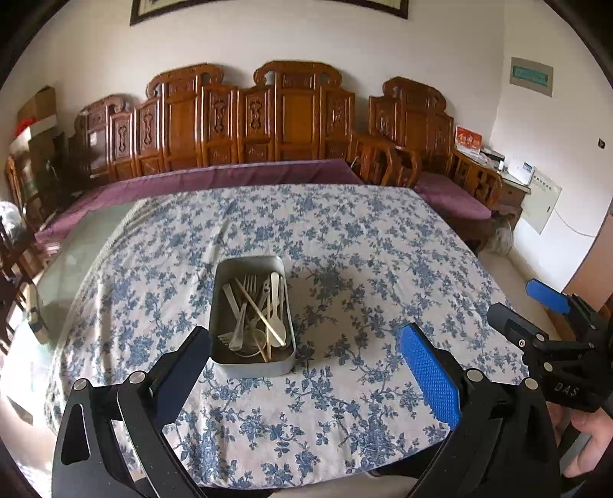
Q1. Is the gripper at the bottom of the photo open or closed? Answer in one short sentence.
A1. The gripper is open.

Q2. Estimate how far from the lens the grey metal tray at pixel 220,313 is. Use mm.
A2. 367

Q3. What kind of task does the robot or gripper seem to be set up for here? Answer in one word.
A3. Tidying

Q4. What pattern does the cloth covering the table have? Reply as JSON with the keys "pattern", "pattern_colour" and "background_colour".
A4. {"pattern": "floral", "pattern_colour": "blue", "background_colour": "white"}

